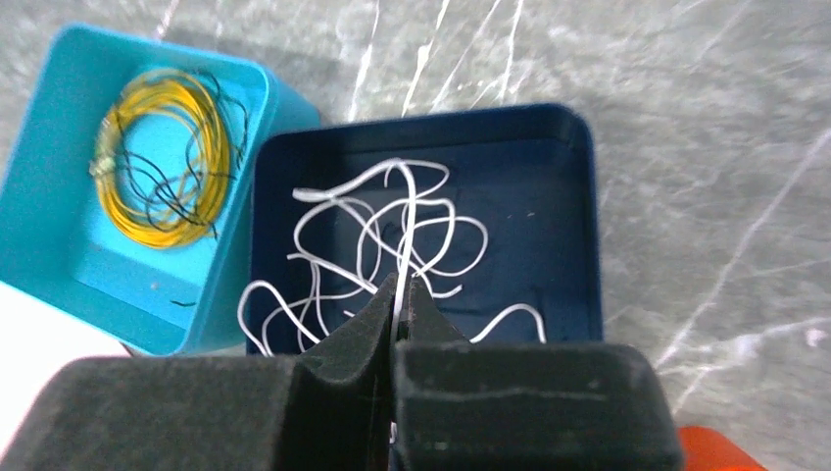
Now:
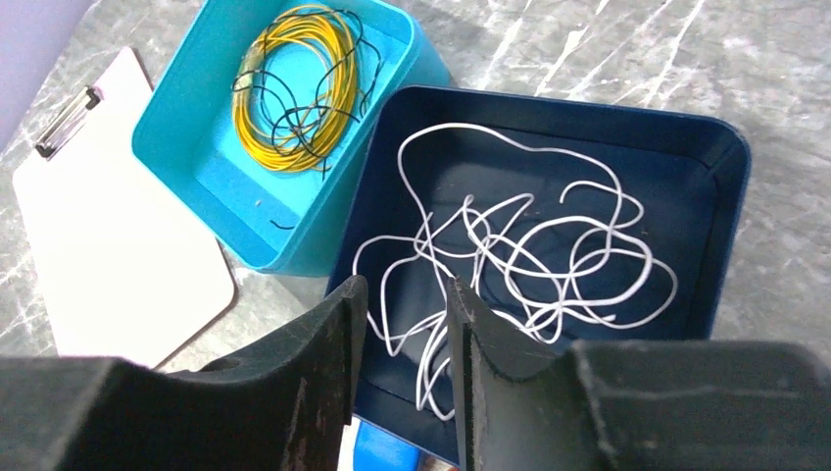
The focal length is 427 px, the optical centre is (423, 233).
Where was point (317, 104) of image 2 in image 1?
[191, 170]
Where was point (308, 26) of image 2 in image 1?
[161, 94]
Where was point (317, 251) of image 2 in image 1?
[227, 320]
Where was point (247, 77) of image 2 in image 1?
[108, 160]
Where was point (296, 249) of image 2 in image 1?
[205, 323]
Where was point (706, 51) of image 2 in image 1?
[536, 43]
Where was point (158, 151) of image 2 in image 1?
[21, 262]
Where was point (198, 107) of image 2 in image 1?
[58, 203]
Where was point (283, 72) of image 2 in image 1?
[146, 146]
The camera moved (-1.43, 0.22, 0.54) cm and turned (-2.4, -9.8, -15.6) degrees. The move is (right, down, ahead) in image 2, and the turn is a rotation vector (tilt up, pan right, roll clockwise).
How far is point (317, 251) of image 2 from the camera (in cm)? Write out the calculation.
Match in image 1: (227, 320)
Lens distortion: small
Corrected for the turn = (227, 320) rotated by (2.4, 9.8, 15.6) degrees = (297, 254)
Parallax in x = 297 − 317 = -20 px
Pixels from centre = 297 − 423 = -126 px
Depth = (focal length × move right − pixels from centre × move ahead) ÷ parallax = (427 × (-1.43) − (-126) × 0.54) ÷ (-20) = (-610.61 − (-68.04)) ÷ (-20) = -542.57 ÷ (-20) = 27.1 cm
